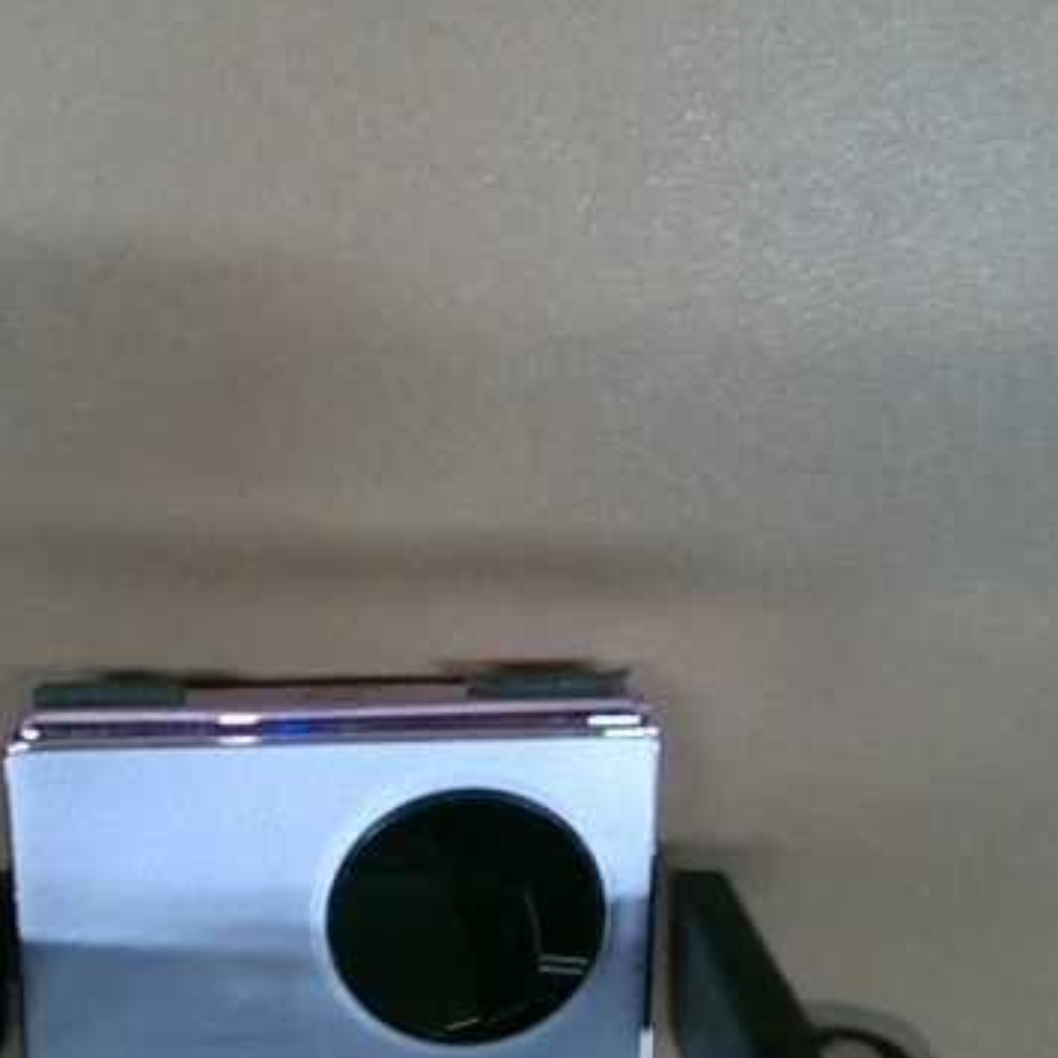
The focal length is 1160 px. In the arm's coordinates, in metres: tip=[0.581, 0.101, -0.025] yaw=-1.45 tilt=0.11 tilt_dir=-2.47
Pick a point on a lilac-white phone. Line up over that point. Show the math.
Lilac-white phone: at (168, 925)
Going straight down, the gripper lands at: (342, 899)
Offset right in the image ≈ -0.019 m
Offset up in the image ≈ 0.014 m (as if seen from straight overhead; perspective puts the point's pixel below the landing spot)
Image right, in the arm's axes = (cos(yaw), sin(yaw)) = (cos(-1.45), sin(-1.45)) = (0.121, -0.993)
Image up, in the arm's axes = (-sin(yaw), cos(yaw)) = (0.993, 0.121)
Move = offset right * image right + offset up * image up = -0.019 * (0.121, -0.993) + 0.014 * (0.993, 0.121) = (0.012, 0.021) m
Goal = tip + move = (0.581, 0.101) + (0.012, 0.021) = (0.593, 0.122) m
Distance to move = sqrt(0.012^2 + 0.021^2) = 0.024 m
Lined up to begin with (within 0.02 m)? 0.024 >= 0.02, so no
